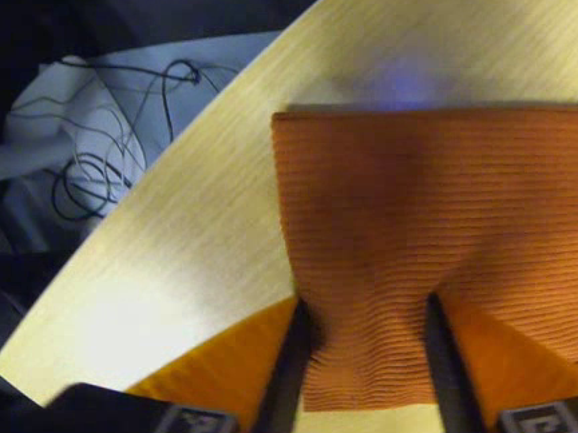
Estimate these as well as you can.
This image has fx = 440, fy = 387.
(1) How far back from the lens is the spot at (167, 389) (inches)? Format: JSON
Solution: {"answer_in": 3.6}
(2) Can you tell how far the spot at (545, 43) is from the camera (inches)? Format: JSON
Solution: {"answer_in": 4.0}
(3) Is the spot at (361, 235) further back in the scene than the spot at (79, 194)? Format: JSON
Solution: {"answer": false}
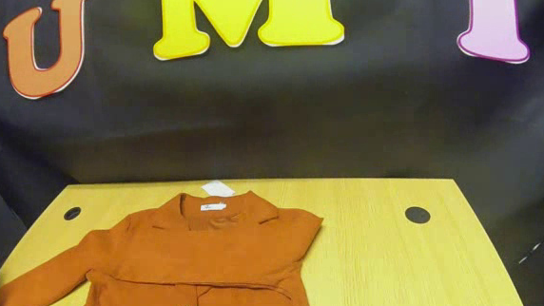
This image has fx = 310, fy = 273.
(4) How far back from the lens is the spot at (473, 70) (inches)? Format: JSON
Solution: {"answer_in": 19.6}
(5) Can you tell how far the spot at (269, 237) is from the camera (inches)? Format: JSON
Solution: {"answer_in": 20.8}
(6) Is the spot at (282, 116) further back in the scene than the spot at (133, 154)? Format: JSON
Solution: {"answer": false}
